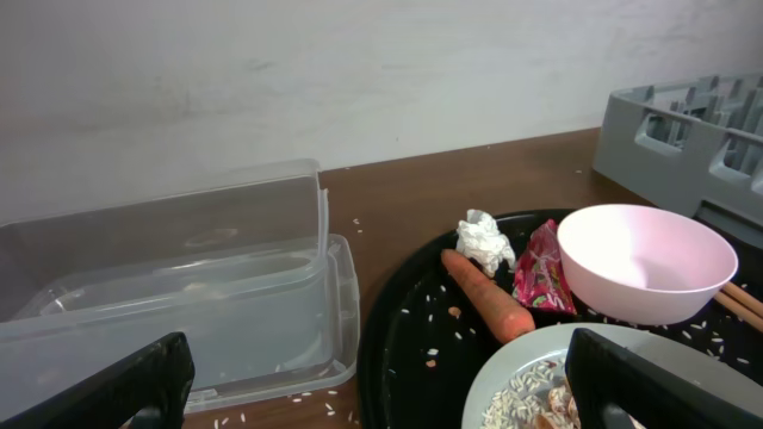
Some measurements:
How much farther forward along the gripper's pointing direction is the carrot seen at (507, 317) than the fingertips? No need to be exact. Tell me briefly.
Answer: 15 cm along the approach axis.
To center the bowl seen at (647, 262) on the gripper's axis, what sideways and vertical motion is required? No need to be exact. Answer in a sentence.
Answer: The alignment correction needed for the bowl seen at (647, 262) in the gripper frame is 24 cm right and 12 cm down.
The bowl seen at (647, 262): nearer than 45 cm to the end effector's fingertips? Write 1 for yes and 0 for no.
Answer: 1
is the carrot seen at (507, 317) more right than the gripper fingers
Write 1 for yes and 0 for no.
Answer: 1
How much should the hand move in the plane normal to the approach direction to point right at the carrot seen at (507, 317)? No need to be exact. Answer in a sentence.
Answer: Move the gripper 9 cm right and 12 cm down.
